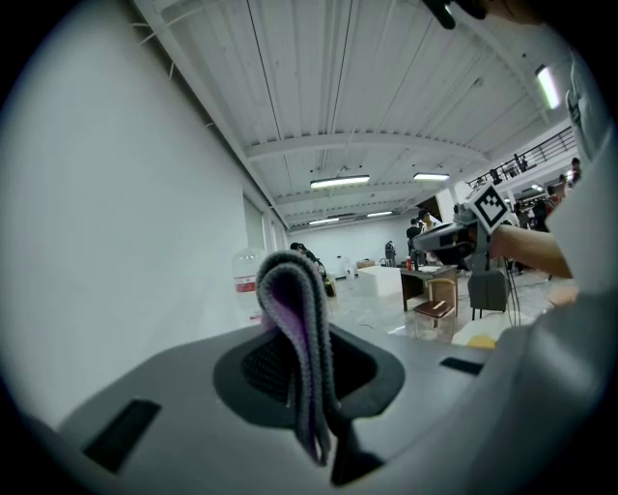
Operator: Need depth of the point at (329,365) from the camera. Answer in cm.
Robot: about 6.8 cm
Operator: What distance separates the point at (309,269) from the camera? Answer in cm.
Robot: about 8.1 cm
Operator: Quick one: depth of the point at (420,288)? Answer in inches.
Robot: about 81.2 in
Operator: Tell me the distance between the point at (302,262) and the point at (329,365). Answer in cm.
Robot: about 6.2 cm
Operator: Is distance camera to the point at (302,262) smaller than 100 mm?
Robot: yes
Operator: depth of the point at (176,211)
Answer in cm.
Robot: about 72.2 cm
